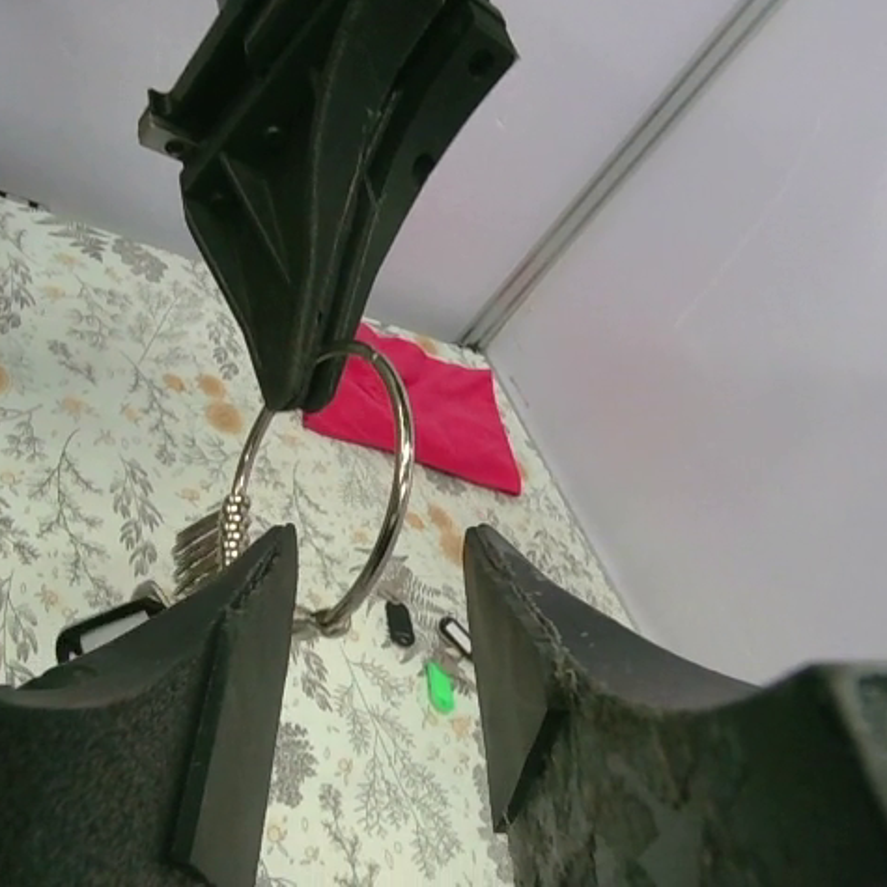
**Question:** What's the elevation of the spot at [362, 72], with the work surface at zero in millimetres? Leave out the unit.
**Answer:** 379

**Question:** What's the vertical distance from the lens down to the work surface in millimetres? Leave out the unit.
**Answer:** 422

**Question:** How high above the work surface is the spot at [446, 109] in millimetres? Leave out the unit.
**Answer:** 381

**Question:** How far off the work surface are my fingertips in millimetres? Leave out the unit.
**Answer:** 329

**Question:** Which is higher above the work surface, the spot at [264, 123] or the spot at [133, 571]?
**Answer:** spot at [264, 123]

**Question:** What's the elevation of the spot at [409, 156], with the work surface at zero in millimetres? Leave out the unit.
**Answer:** 366

